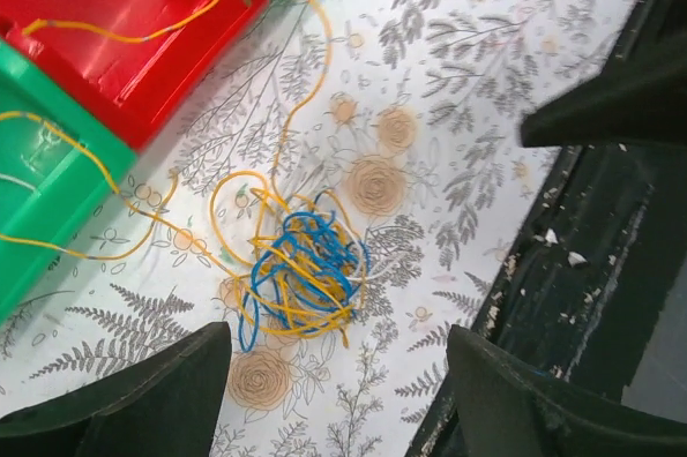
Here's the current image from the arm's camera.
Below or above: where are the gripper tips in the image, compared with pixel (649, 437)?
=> Above.
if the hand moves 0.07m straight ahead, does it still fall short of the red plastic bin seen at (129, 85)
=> Yes.
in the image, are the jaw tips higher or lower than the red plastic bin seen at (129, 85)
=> Lower.
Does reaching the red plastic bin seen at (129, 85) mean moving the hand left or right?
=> left
